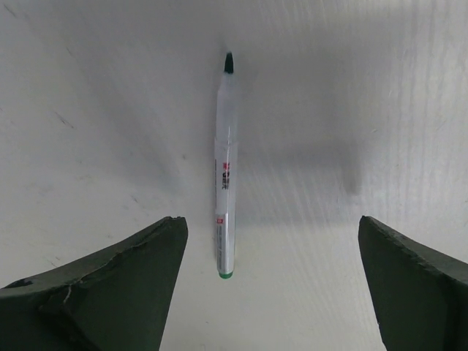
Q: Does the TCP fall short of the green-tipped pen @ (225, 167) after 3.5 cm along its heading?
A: No
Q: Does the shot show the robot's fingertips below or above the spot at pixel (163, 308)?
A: Above
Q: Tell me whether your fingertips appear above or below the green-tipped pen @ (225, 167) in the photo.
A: Below
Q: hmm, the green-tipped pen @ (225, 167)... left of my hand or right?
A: Left
